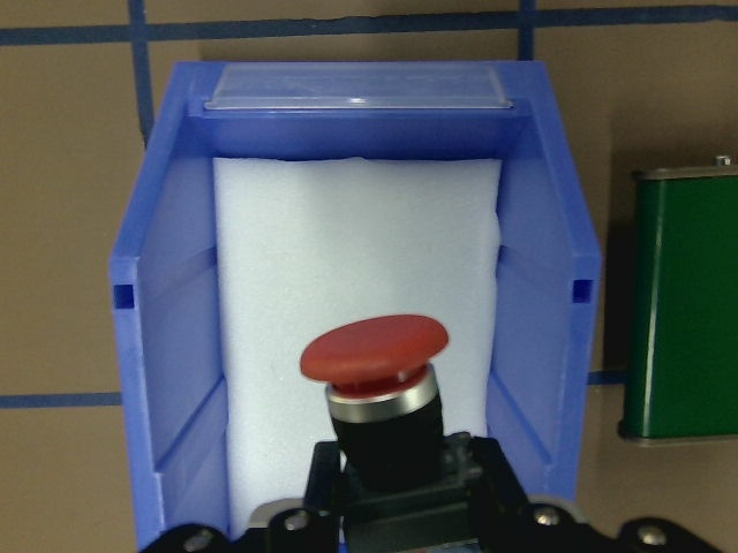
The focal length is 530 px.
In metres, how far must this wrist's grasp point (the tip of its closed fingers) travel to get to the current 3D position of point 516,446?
0.145

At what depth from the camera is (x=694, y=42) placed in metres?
0.335

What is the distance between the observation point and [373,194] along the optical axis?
32.0 centimetres

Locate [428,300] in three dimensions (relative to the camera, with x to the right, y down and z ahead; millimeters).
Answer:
(35, 13, 333)

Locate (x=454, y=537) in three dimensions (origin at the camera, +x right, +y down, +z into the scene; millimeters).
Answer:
(16, 51, 106)

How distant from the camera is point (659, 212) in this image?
0.287m

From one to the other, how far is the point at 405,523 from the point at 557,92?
12.02 inches

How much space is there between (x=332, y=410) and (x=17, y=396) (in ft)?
1.078

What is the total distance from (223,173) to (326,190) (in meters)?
0.061

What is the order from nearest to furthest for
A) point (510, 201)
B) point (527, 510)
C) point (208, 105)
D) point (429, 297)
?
point (527, 510), point (208, 105), point (510, 201), point (429, 297)

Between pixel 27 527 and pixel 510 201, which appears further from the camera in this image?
pixel 27 527

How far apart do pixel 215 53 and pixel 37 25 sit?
0.108 meters

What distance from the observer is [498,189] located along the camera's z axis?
0.322 meters

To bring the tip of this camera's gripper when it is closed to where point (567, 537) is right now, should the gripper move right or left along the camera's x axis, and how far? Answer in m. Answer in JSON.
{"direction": "right", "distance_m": 0.025}

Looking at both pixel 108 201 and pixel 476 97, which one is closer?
pixel 476 97

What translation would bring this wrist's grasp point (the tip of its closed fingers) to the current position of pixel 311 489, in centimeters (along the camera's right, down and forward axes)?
(-2.7, -0.7, -3.1)

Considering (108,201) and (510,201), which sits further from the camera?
(108,201)

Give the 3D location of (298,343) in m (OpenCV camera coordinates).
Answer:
(-0.047, 0.041, 0.337)

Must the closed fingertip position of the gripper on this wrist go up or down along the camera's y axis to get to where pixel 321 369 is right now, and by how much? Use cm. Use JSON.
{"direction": "up", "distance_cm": 3.3}

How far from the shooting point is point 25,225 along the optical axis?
1.136 ft

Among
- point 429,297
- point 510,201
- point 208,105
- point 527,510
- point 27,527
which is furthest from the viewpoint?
point 27,527

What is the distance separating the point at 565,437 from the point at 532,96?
16.9 cm

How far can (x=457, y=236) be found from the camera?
12.81 inches

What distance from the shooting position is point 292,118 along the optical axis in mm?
278

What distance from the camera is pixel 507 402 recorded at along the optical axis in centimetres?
30.1

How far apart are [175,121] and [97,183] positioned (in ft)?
0.374

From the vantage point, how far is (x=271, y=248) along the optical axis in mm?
324
